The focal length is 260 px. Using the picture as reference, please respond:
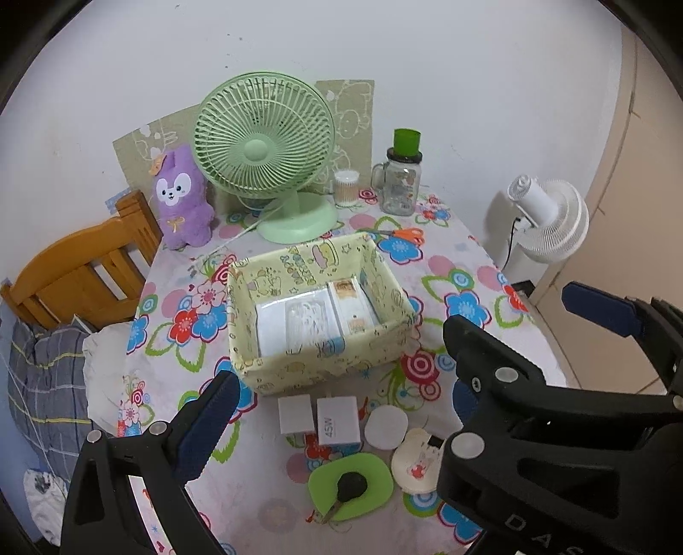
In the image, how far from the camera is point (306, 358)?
0.805 feet

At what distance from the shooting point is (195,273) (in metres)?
0.45

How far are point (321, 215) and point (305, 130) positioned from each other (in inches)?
9.01

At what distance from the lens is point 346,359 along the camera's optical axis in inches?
10.98

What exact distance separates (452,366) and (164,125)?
0.70 m

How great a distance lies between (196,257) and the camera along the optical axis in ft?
1.58

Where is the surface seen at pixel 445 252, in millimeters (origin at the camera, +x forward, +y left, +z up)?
(473, -194, 89)

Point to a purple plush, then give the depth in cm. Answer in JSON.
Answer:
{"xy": [182, 197], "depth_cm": 42.5}

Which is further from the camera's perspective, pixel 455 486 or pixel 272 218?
pixel 272 218

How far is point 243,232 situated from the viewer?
1.695 feet

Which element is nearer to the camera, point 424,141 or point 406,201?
point 406,201

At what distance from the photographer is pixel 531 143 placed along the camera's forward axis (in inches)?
22.81

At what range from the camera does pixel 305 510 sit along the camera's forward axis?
22.2 centimetres

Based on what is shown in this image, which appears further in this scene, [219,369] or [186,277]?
[186,277]

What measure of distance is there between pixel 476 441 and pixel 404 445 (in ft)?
0.84

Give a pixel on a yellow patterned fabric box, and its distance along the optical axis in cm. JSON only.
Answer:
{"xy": [324, 363], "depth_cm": 27.0}

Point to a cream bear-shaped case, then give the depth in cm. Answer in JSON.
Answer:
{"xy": [416, 460], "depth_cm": 25.0}

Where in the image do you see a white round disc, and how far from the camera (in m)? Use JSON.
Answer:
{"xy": [386, 427], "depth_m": 0.272}

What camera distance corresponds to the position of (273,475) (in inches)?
9.77

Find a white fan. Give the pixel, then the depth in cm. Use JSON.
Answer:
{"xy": [550, 217], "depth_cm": 56.7}

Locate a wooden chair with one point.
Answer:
(81, 273)

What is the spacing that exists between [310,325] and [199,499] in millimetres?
288

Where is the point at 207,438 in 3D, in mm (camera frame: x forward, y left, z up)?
(79, 52, -53)
